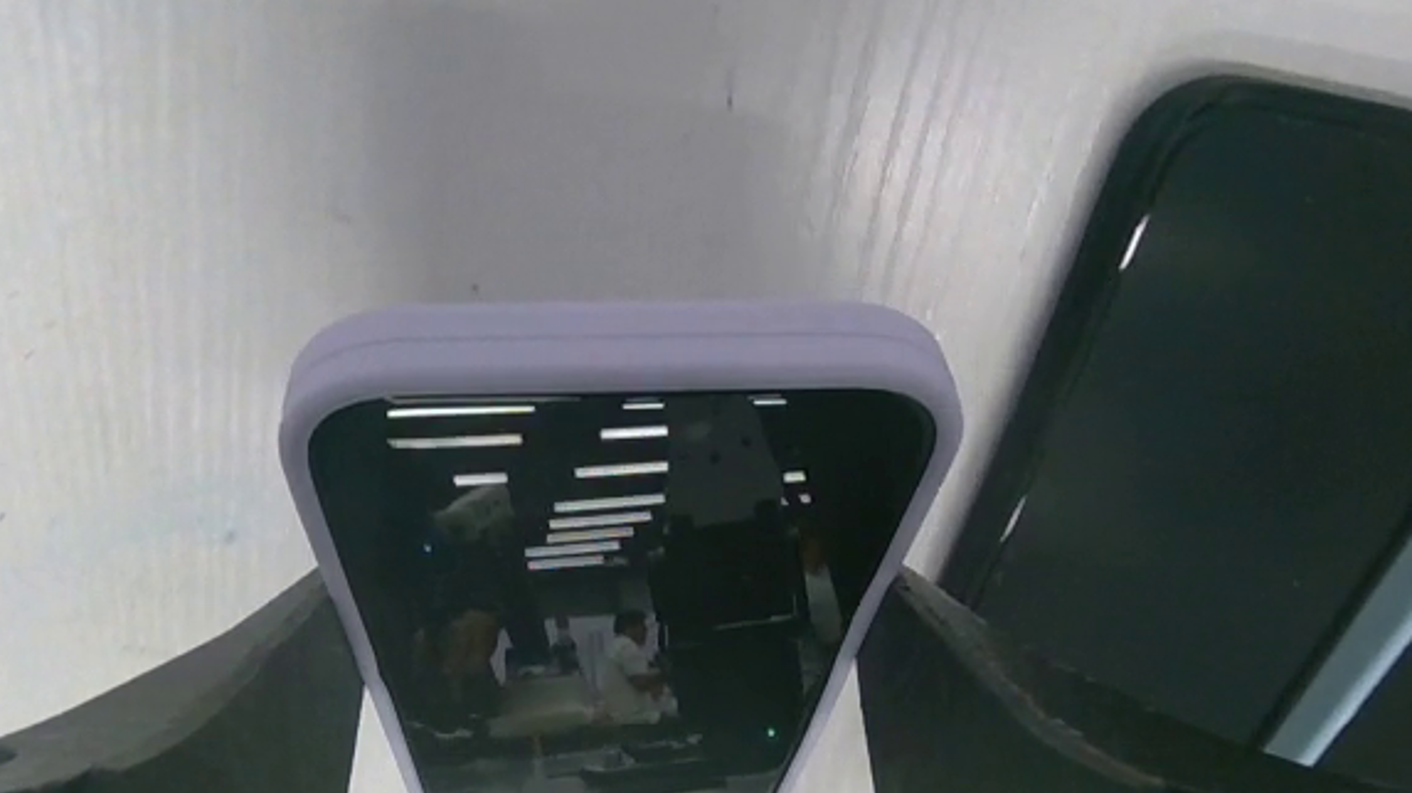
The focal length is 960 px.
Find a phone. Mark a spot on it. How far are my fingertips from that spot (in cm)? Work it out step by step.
Where the fingertips would meet: pixel (617, 575), depth ≈ 14.9 cm
Phone: pixel (609, 533), depth ≈ 11.6 cm
Ahead = object depth − fingertip depth = 11.6 − 14.9 = -3.3 cm
Right of the fingertips ≈ -0.1 cm
Down from the fingertips ≈ -0.9 cm
Distance = √(ahead² + right² + down²) = √((-3.3)² + (-0.1)² + (-0.9)²) = 3.4 cm
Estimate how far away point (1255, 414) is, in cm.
16.6
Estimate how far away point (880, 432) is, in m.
0.104
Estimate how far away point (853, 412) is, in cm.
10.2
